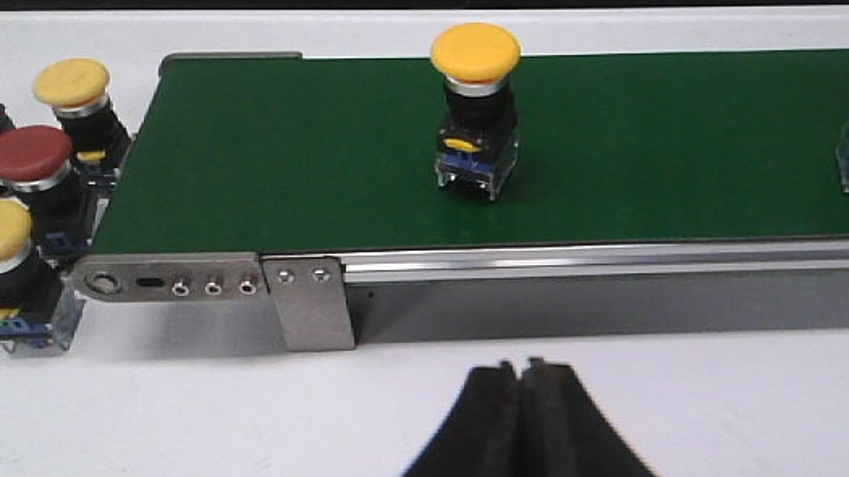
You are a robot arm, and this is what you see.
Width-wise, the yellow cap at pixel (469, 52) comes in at 4 centimetres.
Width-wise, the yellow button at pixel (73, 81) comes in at 4 centimetres.
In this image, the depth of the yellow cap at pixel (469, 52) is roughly 33 centimetres.
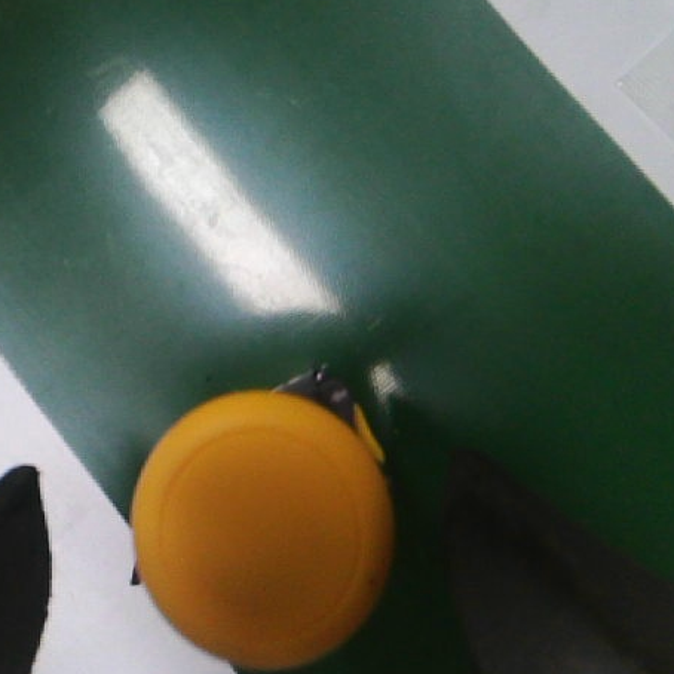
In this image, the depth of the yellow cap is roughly 9 centimetres.
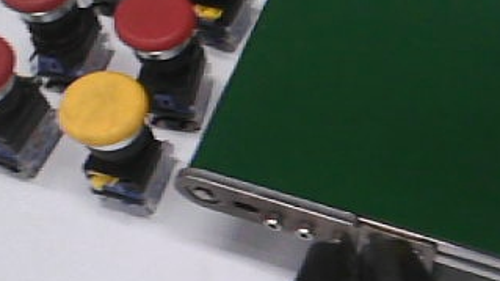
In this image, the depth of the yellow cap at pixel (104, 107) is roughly 33 centimetres.
